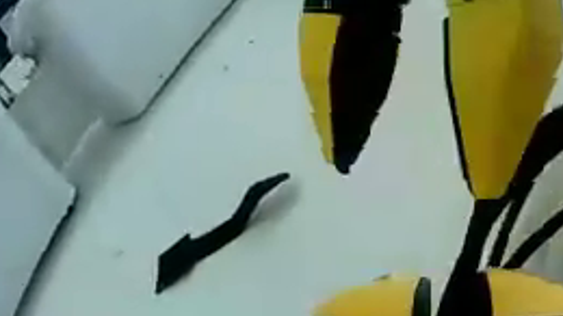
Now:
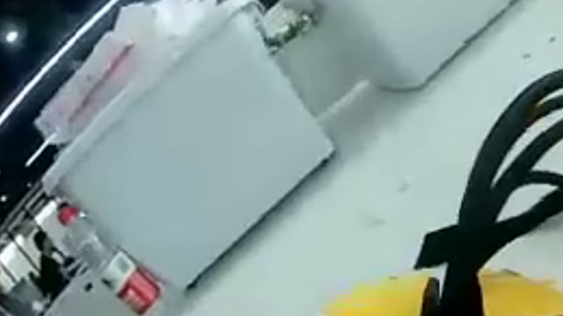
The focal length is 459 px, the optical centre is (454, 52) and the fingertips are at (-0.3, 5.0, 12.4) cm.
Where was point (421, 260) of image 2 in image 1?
[158, 285]
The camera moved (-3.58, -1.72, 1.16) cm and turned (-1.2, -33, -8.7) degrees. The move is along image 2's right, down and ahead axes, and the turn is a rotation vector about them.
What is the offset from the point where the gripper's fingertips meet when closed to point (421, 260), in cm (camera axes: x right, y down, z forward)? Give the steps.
Match in image 1: (158, 285)
Lens distortion: too large to triangulate
Depth ~ 29.8 cm
Right of the camera ~ -2.4 cm
Down from the camera ~ 14.7 cm
Offset = (right, down, depth) - fingertips = (-2.4, 14.7, 29.8) - (-0.3, 5.0, 12.4) = (-2.1, 9.7, 17.4) cm
Between the fingers? no
